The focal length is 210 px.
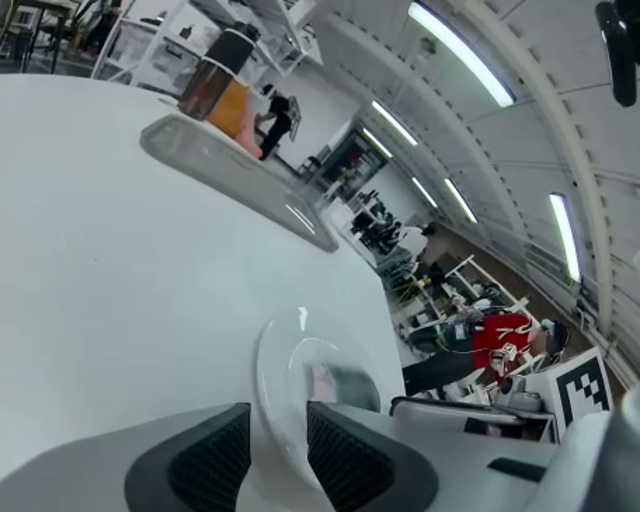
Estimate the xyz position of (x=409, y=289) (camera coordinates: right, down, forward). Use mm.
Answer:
(1734, 606, 4024)

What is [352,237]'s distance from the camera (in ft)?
9.540

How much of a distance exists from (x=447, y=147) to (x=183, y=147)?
16.202ft

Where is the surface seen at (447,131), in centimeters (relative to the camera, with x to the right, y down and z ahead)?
(227.9, -226.1, 346.6)

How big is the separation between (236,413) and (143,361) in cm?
5.1

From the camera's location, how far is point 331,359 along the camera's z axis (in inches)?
6.84

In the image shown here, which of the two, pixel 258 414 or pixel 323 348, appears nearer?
pixel 258 414

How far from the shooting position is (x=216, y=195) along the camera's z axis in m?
0.237

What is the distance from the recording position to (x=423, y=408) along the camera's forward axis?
0.133m

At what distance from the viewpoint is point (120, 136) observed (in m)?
0.176

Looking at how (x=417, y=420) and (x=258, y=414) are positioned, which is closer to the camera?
(x=258, y=414)

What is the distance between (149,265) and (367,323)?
0.919 feet

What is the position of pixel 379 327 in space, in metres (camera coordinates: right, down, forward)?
(0.099, 0.113, 0.331)

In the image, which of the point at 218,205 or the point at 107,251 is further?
the point at 218,205

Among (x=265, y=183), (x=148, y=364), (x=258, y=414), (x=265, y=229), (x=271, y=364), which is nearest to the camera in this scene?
(x=148, y=364)

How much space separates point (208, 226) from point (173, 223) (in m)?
0.036

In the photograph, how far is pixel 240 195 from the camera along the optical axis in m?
0.266

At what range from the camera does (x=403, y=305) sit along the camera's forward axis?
13.339ft

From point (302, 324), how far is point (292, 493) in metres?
0.126

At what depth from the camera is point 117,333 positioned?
0.223ft

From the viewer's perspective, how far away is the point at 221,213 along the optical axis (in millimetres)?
215

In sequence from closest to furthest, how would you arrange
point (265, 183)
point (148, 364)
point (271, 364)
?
1. point (148, 364)
2. point (271, 364)
3. point (265, 183)

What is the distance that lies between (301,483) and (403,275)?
4.530 m
